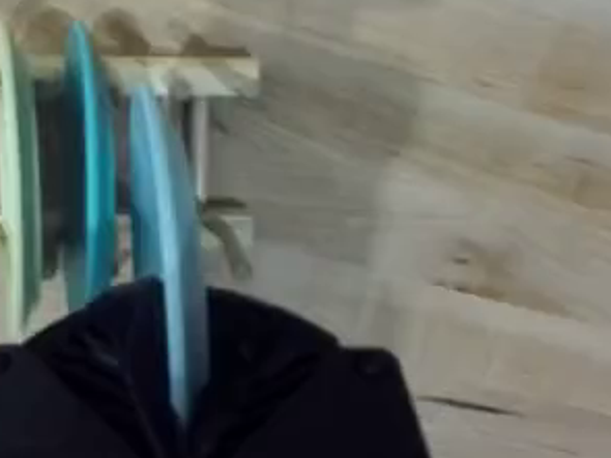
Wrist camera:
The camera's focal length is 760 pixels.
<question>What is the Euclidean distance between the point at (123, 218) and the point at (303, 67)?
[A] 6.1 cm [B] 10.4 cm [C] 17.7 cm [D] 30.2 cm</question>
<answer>B</answer>
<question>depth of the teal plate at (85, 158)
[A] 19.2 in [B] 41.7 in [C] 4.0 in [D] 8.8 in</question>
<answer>D</answer>
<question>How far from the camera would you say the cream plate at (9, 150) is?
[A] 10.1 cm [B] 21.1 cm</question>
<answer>B</answer>
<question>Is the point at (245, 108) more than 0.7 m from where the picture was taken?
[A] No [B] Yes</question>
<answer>A</answer>
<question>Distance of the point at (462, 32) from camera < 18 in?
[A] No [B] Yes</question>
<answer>B</answer>
